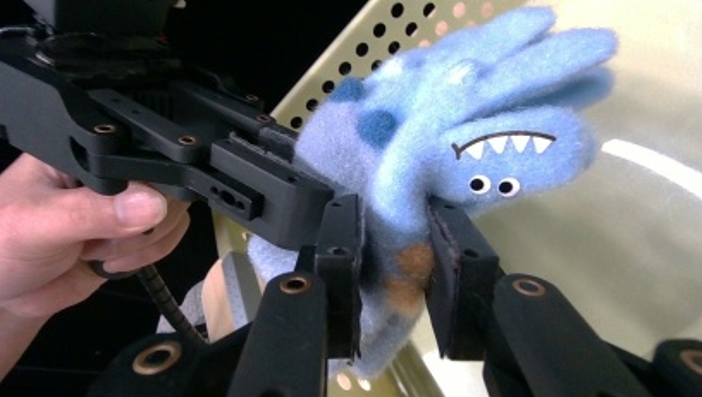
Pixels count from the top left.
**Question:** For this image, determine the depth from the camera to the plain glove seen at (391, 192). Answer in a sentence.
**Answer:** The camera can't see the plain glove from here.

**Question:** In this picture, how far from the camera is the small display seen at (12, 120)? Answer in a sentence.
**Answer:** I can't see the small display here.

